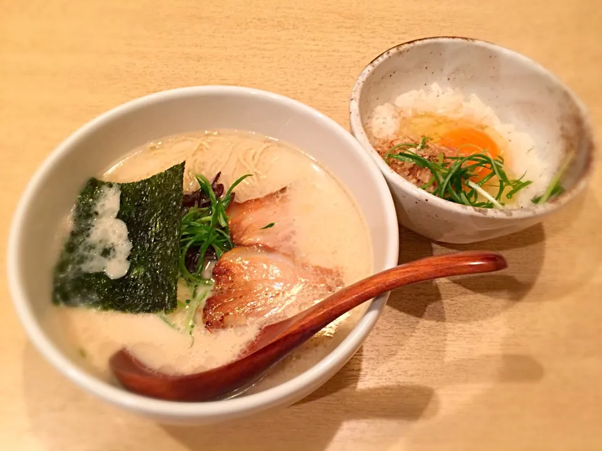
* **length of the sliced chashu pork at 264,287:** 74 mm
* **length estimate for the wooden spoon:** 189 mm
* **distance from camera to the sliced chashu pork at 264,287:** 358 mm
